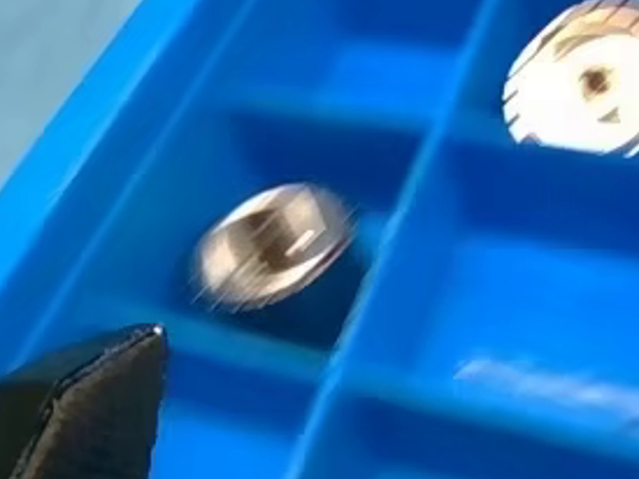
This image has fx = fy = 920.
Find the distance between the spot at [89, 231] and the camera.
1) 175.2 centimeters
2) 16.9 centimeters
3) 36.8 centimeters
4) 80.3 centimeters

2) 16.9 centimeters

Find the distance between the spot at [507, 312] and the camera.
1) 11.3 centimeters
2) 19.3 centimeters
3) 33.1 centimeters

2) 19.3 centimeters

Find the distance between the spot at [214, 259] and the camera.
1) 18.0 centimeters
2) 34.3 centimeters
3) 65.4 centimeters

1) 18.0 centimeters

